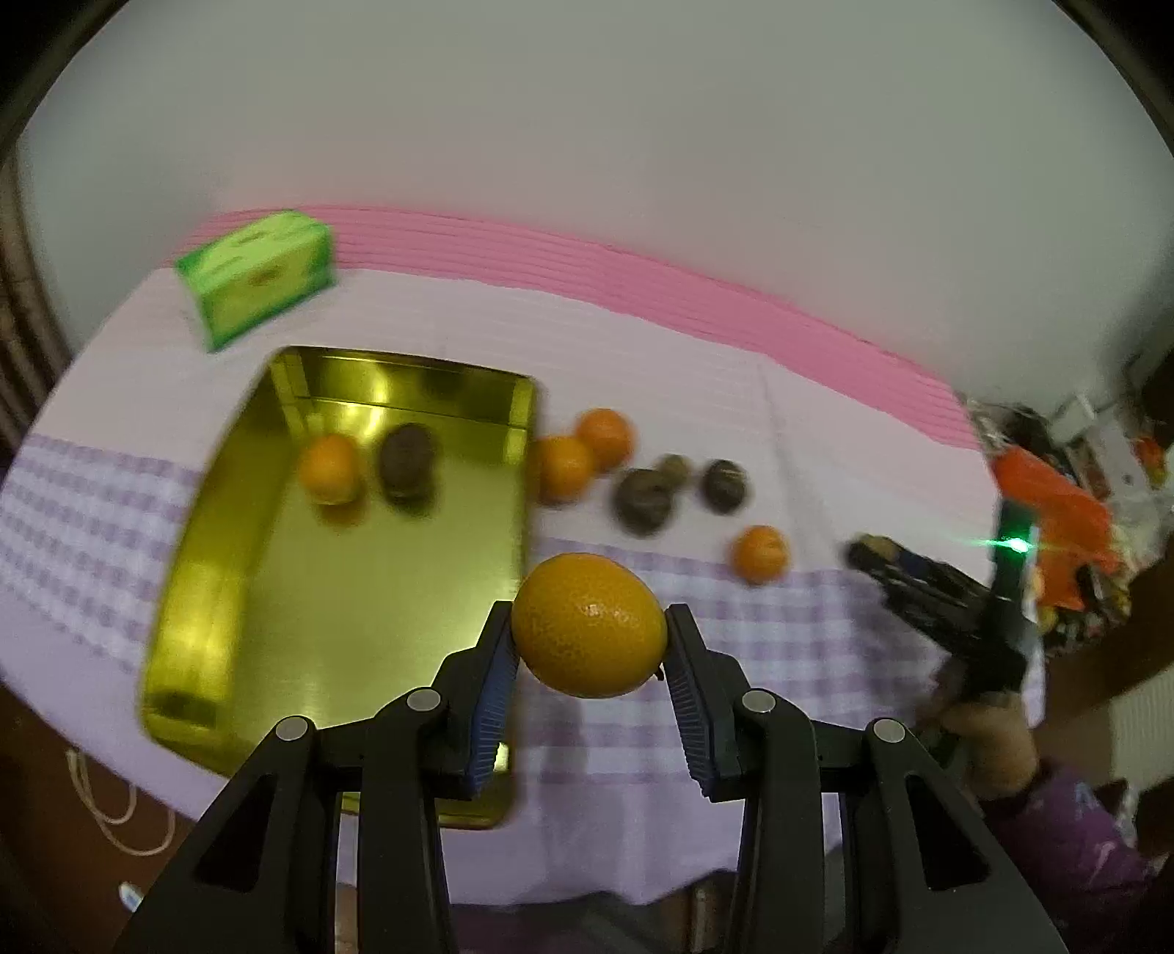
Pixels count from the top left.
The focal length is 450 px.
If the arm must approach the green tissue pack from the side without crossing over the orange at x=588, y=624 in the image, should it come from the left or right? left
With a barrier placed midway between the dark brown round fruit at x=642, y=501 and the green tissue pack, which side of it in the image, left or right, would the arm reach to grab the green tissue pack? left
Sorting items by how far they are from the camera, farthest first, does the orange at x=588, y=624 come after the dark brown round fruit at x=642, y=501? yes
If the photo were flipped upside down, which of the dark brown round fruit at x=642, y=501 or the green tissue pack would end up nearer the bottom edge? the green tissue pack
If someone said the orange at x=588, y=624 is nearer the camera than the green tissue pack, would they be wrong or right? right
